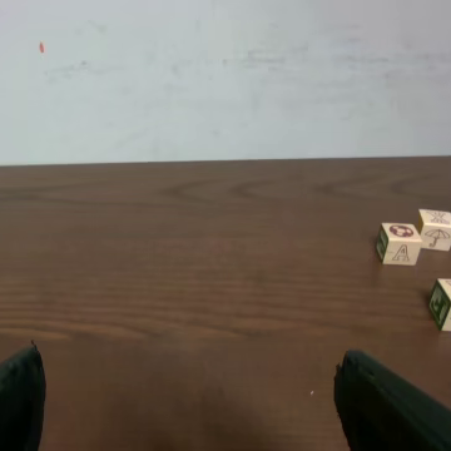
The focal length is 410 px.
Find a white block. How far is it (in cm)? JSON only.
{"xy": [440, 226], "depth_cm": 38.8}
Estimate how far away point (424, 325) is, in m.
0.32
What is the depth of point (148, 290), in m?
0.37
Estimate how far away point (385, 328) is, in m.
0.32
